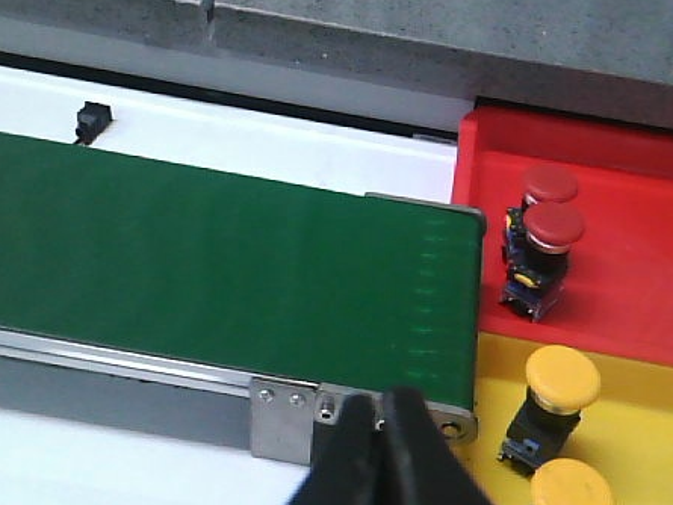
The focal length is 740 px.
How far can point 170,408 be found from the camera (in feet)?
1.421

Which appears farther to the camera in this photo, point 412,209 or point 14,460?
point 412,209

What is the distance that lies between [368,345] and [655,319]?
235 mm

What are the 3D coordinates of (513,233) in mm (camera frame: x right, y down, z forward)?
(123, -13, 513)

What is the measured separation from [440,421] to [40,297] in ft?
0.702

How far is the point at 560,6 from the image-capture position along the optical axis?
25.27 inches

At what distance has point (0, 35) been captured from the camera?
663 millimetres

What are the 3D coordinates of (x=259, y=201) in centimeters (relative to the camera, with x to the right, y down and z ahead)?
(-4.7, -3.1, 46.0)

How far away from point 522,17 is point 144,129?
330mm

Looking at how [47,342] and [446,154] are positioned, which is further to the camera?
[446,154]

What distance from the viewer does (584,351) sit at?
44.1 cm

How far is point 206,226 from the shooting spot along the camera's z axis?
0.442 m

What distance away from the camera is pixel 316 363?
1.231 feet

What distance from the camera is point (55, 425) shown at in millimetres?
422

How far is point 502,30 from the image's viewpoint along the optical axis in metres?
0.599

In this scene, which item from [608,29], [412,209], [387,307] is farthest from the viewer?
[608,29]

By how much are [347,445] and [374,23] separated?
1.770 feet

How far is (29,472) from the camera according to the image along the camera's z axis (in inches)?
15.79

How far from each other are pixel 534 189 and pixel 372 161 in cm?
17.7

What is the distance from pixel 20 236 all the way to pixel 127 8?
259 millimetres

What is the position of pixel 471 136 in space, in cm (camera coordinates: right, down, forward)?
(10.9, -9.4, 59.8)

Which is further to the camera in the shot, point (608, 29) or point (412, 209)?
point (608, 29)

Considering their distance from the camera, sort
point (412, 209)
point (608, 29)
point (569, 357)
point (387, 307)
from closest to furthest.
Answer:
point (569, 357), point (387, 307), point (412, 209), point (608, 29)
